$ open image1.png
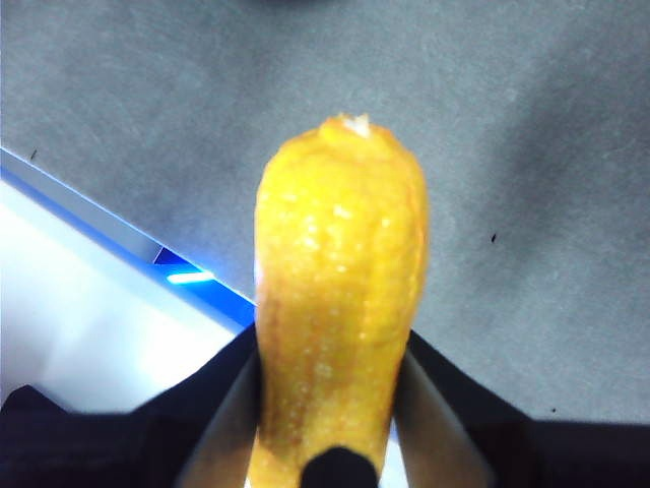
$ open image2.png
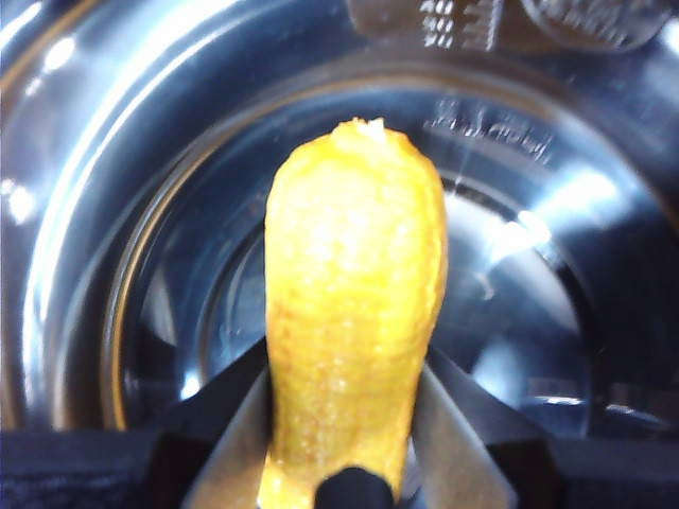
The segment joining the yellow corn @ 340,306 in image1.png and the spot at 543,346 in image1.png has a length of 0.275 meters.
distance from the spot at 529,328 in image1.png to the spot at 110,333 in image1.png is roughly 0.314 meters
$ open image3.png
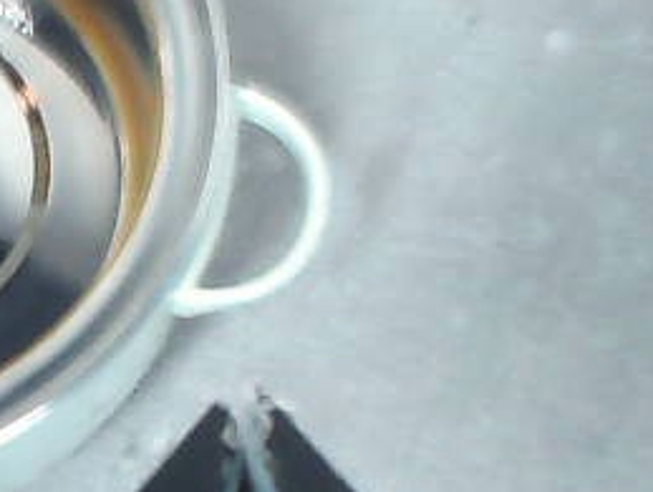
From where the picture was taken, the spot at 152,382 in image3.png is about 0.442 meters away.
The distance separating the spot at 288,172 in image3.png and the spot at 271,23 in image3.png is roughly 0.068 meters.
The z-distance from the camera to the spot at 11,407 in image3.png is 0.299 meters.
